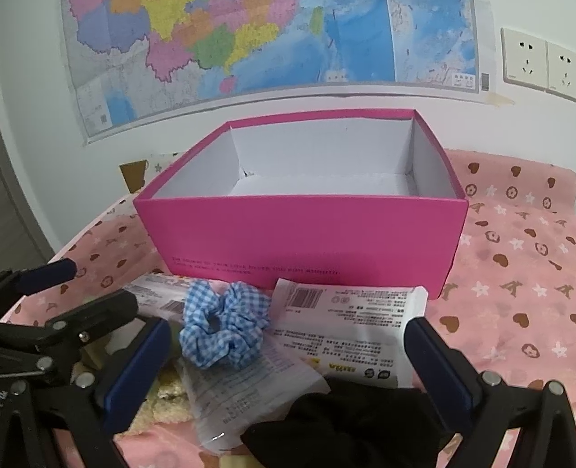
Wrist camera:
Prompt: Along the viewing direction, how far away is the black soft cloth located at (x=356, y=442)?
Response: 0.106 m

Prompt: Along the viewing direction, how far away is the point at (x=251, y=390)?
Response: 0.148 m

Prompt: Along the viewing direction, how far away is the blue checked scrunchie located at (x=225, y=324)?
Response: 0.179 m

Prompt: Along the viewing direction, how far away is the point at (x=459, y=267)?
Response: 0.246 m

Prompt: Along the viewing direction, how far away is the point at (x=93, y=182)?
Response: 0.705 m

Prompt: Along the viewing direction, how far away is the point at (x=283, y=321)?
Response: 0.207 m

